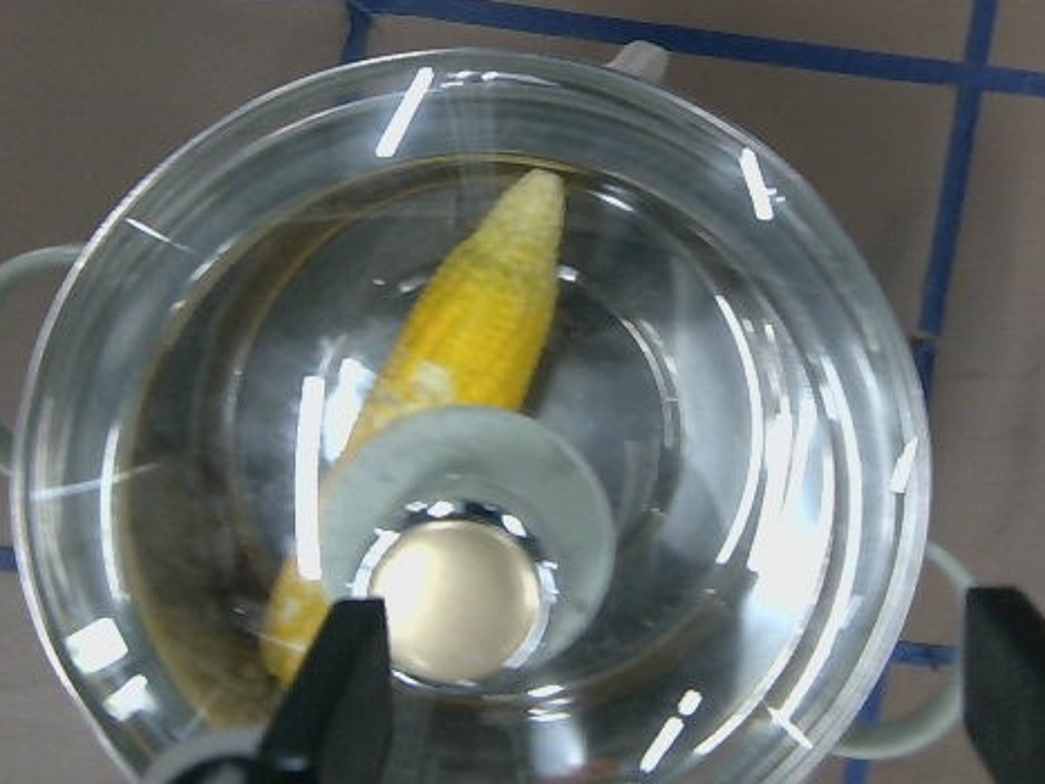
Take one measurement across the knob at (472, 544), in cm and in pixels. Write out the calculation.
Physical size ≈ 6.3 cm
Edges: (379, 438), (564, 648)
Size in pixels = sqrt((564 - 379)^2 + (648 - 438)^2) = 280 px
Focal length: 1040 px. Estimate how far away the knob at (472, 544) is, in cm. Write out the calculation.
Depth = focal length * physical size / size in pixels = 1040 * 6.3 / 280 = 23.4 cm
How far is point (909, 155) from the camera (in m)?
0.408
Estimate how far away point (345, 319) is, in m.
0.353
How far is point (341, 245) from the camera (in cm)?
33.7
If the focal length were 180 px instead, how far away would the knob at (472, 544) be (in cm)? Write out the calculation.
Depth = focal length * physical size / size in pixels = 180 * 6.3 / 280 = 4.0 cm
